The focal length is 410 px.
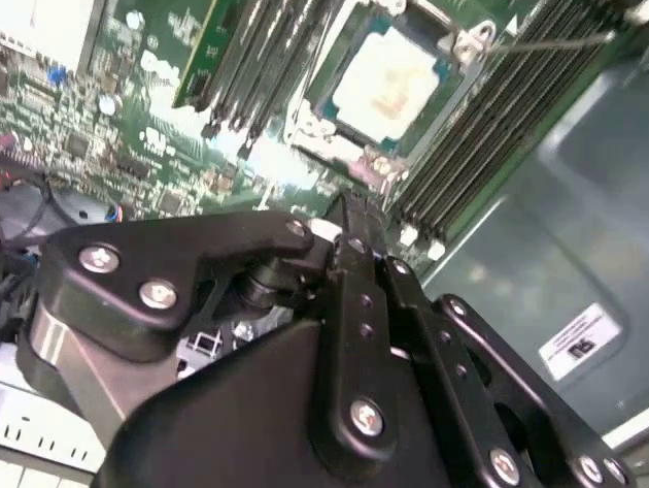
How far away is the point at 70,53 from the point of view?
196mm

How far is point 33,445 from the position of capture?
23.9 centimetres

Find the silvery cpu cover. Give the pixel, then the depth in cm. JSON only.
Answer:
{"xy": [386, 85], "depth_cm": 20.3}

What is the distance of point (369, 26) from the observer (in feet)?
0.631

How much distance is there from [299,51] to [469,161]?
0.360 ft

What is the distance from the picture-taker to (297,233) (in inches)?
4.59

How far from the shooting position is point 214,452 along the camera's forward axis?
54mm

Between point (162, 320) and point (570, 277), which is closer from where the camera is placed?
point (162, 320)

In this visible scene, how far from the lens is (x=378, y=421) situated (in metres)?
0.063

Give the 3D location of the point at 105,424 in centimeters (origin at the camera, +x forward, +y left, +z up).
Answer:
(6.0, 3.3, -2.7)

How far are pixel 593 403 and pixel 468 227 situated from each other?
0.131 meters

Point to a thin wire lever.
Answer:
(545, 46)

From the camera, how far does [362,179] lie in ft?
0.737

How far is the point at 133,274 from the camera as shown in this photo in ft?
0.229

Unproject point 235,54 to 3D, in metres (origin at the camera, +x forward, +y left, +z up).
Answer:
(0.199, 0.044, 0.093)

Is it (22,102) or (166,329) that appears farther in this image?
(22,102)

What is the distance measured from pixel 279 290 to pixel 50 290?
0.055 metres

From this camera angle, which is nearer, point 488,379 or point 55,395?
point 55,395

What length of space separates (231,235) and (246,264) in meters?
0.011
